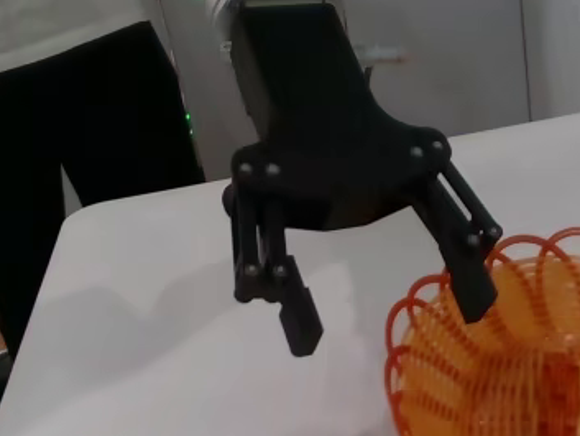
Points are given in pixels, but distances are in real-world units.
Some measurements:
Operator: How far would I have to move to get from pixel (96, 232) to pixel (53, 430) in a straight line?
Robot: 0.225 m
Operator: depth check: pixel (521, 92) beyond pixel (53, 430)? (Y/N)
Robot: Y
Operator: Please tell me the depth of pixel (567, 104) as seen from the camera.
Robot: 1.807 m
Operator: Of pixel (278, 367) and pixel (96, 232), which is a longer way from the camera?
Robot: pixel (96, 232)
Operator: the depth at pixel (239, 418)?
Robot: 0.468 m
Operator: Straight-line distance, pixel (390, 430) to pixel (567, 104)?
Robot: 1.473 m
